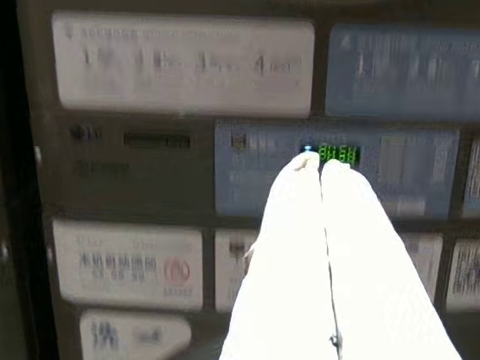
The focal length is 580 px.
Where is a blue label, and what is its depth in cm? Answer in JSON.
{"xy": [411, 73], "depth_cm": 62.5}
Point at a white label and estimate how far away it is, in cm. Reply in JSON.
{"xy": [165, 64], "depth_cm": 62.2}
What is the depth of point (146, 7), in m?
0.602
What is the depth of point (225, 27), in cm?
60.6
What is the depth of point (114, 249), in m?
0.709
